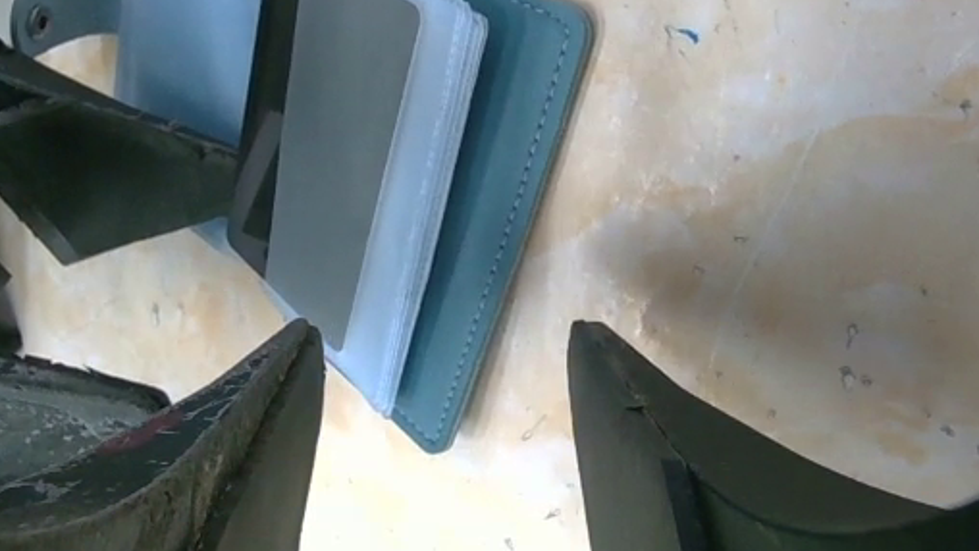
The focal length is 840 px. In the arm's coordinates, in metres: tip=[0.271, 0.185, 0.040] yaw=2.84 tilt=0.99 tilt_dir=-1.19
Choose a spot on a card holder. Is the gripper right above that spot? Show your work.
Card holder: at (184, 16)
Where the gripper would land: (550, 303)
Gap right in the image ≈ -0.116 m
Gap up in the image ≈ 0.061 m
Image right, in the arm's axes = (cos(yaw), sin(yaw)) = (cos(2.84), sin(2.84)) = (-0.955, 0.297)
Image up, in the arm's axes = (-sin(yaw), cos(yaw)) = (-0.297, -0.955)
Move = gap right × image right + gap up × image up = -0.116 × (-0.955, 0.297) + 0.061 × (-0.297, -0.955) = (0.093, -0.093) m
Target = tip + move = (0.271, 0.185) + (0.093, -0.093) = (0.364, 0.092) m
Distance to move = √(0.093² + (-0.093)²) = 0.132 m
Lined up (within 0.02 m)? 0.132 ≥ 0.02, so no
